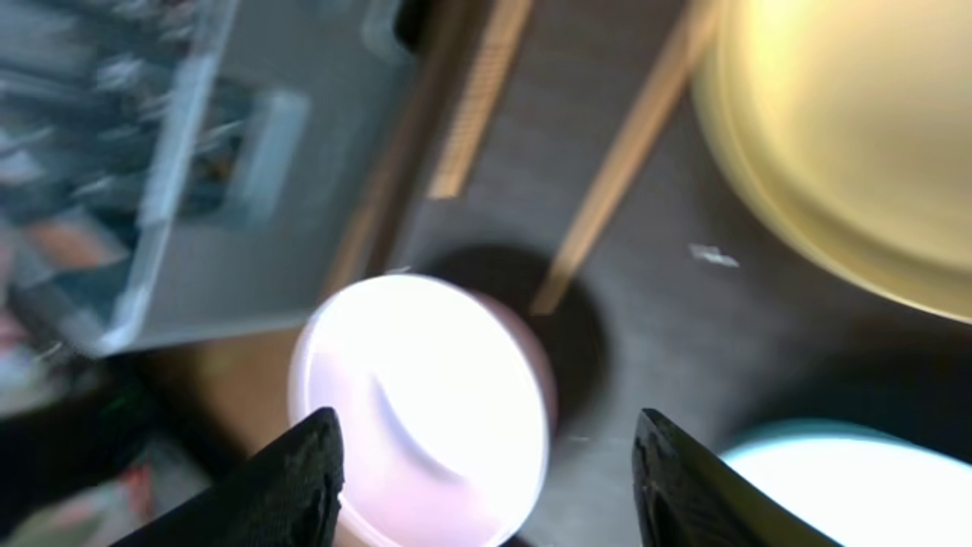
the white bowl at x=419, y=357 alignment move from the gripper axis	32mm to the left, then 72mm down.
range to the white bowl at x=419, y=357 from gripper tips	158mm.
